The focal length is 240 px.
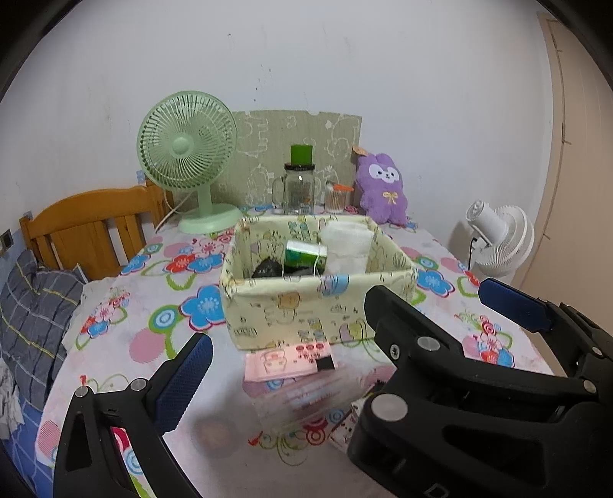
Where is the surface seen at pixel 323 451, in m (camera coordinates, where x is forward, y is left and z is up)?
(0.158, -0.013, -0.158)

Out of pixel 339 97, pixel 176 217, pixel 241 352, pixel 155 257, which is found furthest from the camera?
pixel 176 217

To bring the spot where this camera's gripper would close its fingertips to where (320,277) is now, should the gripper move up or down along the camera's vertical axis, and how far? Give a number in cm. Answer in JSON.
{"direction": "up", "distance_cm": 2.6}

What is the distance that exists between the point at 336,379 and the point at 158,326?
0.239 meters

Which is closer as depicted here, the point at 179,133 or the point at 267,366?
the point at 267,366

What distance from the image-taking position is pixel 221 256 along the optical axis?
0.421 meters

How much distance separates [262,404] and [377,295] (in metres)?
0.167

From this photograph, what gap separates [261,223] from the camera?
32.1cm

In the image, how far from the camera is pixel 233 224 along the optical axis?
542 millimetres

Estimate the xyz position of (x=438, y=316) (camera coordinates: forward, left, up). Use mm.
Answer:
(303, -188, -71)

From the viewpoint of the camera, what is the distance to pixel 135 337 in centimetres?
24.1

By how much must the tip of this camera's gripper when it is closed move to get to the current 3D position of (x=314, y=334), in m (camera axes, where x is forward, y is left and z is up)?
(0.113, -0.006, -0.036)

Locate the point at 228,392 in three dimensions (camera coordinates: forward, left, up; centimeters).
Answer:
(20.3, 8.0, -12.5)

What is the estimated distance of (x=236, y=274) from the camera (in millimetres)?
238

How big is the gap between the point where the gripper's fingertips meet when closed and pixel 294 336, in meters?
0.118

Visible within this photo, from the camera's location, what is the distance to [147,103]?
435mm

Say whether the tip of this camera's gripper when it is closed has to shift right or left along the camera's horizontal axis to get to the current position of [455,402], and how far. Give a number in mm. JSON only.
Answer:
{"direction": "right", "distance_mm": 39}

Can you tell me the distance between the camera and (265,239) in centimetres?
33.3

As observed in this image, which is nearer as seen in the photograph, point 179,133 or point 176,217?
point 179,133

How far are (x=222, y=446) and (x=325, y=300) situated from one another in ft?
0.553

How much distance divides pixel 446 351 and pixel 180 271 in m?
0.418

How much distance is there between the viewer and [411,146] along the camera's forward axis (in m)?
0.627

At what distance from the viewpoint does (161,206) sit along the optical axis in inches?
22.87

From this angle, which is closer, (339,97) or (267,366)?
(267,366)

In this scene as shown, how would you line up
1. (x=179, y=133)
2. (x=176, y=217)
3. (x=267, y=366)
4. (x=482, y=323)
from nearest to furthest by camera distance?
(x=267, y=366), (x=482, y=323), (x=179, y=133), (x=176, y=217)

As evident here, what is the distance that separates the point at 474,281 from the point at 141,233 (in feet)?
3.053

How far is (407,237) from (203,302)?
463mm
